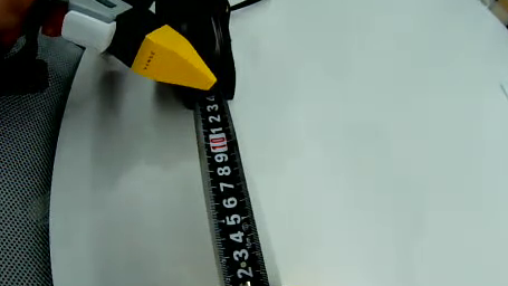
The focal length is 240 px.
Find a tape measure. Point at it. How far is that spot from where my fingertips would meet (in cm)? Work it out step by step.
Where the fingertips would meet: at (259, 282), depth ≈ 12.5 cm
Tape measure: at (239, 251), depth ≈ 11.4 cm
Forward = object depth - fingertip depth = 11.4 - 12.5 = -1.1 cm
Right of the fingertips ≈ -1.1 cm
Down from the fingertips ≈ -2.3 cm
Total distance = √(forward² + right² + down²) = √((-1.1)² + (-1.1)² + (-2.3)²) = 2.8 cm
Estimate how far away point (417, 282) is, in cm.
12.2
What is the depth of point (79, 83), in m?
0.20
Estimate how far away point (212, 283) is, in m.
0.13
